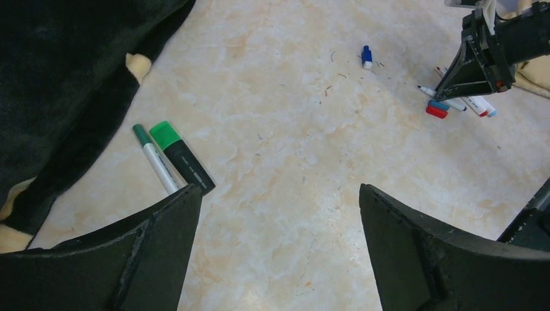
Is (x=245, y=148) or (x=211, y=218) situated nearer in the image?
(x=211, y=218)

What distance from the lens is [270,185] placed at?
36.0 cm

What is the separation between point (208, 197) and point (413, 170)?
0.952ft

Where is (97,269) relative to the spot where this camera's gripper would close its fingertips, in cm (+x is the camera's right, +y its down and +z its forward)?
(-4.3, 0.8, -8.3)

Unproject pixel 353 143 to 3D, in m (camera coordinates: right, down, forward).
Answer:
(0.105, -0.017, 0.402)

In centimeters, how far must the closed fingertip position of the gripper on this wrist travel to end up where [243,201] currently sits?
20.7

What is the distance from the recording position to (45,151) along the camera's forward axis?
0.278 m

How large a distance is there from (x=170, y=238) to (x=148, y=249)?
0.017m

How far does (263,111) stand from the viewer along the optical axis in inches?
15.52

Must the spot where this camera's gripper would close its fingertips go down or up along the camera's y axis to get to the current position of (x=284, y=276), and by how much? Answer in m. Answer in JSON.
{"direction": "down", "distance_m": 0.123}

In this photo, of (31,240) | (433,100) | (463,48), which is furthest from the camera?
(433,100)

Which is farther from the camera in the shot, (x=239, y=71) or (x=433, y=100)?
(x=433, y=100)

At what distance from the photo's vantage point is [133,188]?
0.329 m

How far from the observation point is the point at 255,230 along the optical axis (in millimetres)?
338

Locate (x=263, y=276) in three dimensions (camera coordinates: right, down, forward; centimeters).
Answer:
(-1.8, 14.0, 32.3)

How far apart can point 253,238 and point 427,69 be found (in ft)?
1.318

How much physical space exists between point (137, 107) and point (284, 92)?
200mm

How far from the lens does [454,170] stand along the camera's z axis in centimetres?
41.9

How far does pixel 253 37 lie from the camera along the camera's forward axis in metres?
0.434

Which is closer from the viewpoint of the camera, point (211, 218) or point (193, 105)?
point (211, 218)

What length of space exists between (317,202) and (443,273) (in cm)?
29.4

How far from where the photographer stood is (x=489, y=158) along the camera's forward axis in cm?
43.8

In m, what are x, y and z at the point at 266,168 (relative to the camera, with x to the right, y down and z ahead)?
(-0.017, 0.016, 0.367)

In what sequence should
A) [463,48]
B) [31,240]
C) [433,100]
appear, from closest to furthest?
[31,240]
[463,48]
[433,100]

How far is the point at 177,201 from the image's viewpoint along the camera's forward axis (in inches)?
4.57

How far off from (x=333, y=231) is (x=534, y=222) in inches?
12.36

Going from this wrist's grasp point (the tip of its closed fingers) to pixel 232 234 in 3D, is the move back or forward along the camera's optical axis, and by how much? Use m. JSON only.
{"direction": "forward", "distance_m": 0.183}
